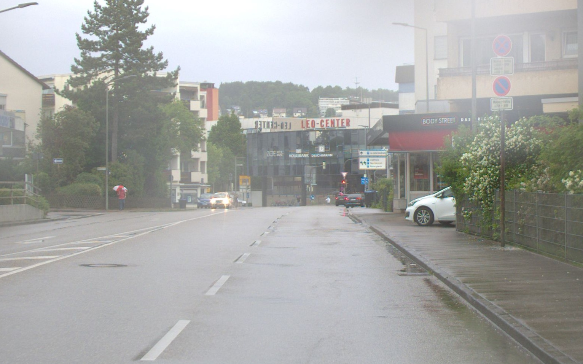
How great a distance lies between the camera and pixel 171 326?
1274cm

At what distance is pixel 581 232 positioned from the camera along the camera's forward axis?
19992 mm

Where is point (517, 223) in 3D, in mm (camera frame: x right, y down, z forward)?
(4555, 837, 26313)

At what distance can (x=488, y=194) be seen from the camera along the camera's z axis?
96.7 feet

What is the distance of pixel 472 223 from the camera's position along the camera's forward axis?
34091mm

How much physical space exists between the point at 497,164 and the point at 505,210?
1022 millimetres

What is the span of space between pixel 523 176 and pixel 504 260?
6971 millimetres

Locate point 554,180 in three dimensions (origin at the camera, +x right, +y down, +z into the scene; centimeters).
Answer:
(487, -3, 2417)

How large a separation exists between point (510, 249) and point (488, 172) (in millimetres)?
4962

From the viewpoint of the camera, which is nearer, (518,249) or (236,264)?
(236,264)

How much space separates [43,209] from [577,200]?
3671cm

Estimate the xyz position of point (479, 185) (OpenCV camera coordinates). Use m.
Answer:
(4.33, 0.07, 30.06)

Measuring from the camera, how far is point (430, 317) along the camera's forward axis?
13.9 m

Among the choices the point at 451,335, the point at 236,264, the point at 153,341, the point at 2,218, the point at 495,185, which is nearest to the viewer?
the point at 153,341

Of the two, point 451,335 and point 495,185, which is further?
point 495,185

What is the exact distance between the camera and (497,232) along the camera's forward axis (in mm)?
29220

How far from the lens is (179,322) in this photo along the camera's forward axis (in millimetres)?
12981

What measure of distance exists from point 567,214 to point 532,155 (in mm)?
7565

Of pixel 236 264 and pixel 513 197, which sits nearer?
pixel 236 264

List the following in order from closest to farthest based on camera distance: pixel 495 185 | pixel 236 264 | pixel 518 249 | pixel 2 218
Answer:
pixel 236 264 → pixel 518 249 → pixel 495 185 → pixel 2 218

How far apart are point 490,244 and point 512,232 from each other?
2.73 feet

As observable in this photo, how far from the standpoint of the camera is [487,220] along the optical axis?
31.1m

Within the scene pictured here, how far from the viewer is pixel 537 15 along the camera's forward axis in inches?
1767
